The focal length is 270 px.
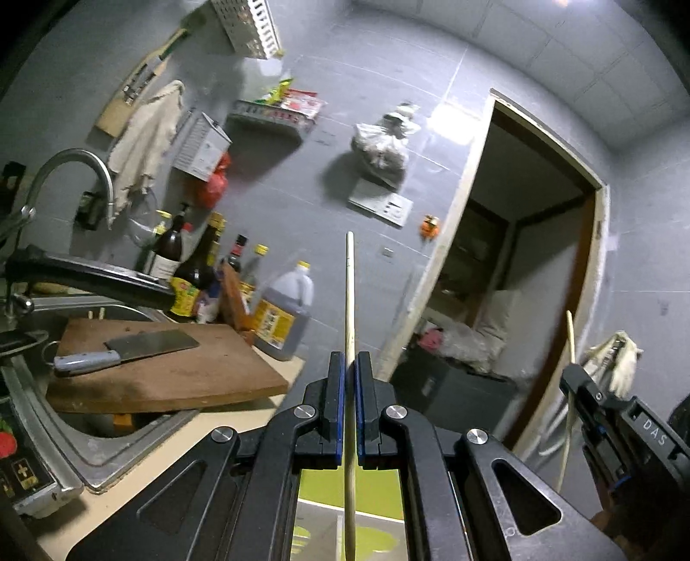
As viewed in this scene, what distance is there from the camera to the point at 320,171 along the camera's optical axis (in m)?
0.73

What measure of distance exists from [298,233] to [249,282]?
201 mm

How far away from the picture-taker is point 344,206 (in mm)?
733

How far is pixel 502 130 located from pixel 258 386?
156.8 centimetres

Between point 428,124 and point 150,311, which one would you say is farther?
point 428,124

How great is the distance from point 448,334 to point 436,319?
79.4 cm

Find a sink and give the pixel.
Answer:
(65, 427)

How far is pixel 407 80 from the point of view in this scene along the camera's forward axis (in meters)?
0.73

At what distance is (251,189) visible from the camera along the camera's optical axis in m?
0.73

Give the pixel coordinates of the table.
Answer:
(142, 471)

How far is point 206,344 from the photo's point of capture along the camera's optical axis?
16.98 inches

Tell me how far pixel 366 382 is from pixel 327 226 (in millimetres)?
677

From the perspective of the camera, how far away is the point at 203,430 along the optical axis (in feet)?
0.87

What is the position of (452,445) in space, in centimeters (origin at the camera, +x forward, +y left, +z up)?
(6.2, -3.0, -4.4)

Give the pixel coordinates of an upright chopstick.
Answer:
(350, 294)

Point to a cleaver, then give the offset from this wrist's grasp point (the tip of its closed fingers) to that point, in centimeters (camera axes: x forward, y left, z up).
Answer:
[130,350], offset (16.3, 32.8, -5.4)

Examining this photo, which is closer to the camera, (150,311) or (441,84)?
(150,311)

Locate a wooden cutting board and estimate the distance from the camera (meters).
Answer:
(181,367), 0.329 meters

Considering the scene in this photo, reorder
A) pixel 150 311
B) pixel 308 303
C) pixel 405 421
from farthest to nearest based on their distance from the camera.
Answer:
pixel 308 303
pixel 150 311
pixel 405 421

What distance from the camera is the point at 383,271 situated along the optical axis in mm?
737

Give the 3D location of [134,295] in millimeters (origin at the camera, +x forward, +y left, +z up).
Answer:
(168, 176, -3)

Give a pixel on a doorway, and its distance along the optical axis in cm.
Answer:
[531, 268], 147.7 cm

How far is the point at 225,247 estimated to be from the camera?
0.73 meters
